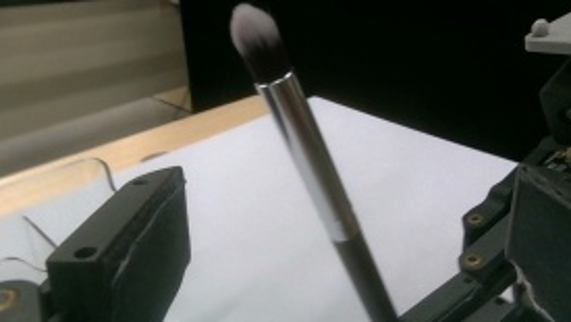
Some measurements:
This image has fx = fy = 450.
How far does the camera sit from the surface at (77, 21) in cm? 147.0 cm
Judge whether the surface at (459, 98) lies more than 200 cm away from the camera. No
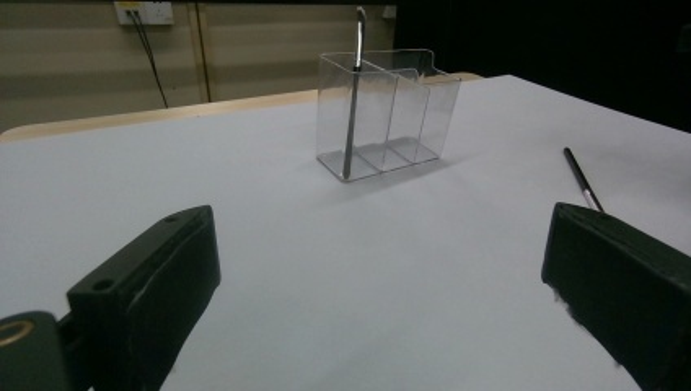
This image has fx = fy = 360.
How far does the camera sit from the surface at (111, 69) in cm? 121.2 cm
Judge whether the surface at (240, 331) lies more than 8 cm away from the camera. Yes
